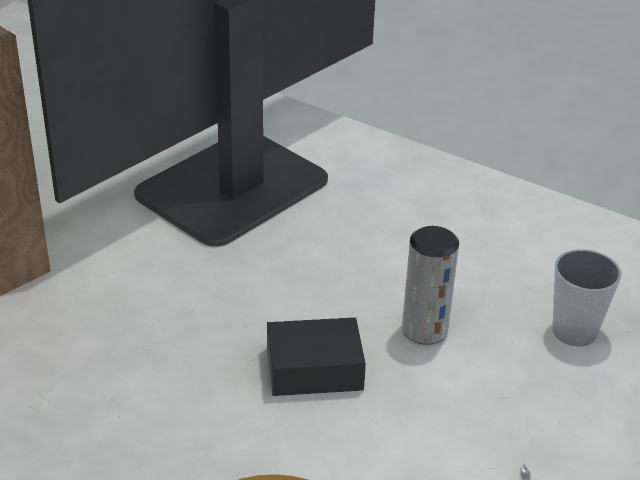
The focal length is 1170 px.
How wide is the box, for grasping purposes? Give it in meters.

0.10 metres

How much length does the cup have? Give it in meters.

0.11 metres

Is the cup's width bigger than 0.1 metres? (Y/N)

N

I need the width of the can. Give it in meters.

0.05 metres

